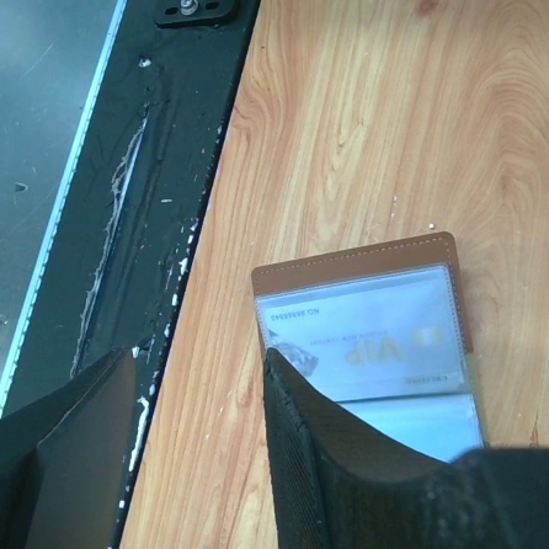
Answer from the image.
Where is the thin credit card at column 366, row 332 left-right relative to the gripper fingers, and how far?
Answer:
About 3.1 in to the right.
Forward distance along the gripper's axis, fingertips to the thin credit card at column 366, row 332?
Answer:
About 2.8 in.
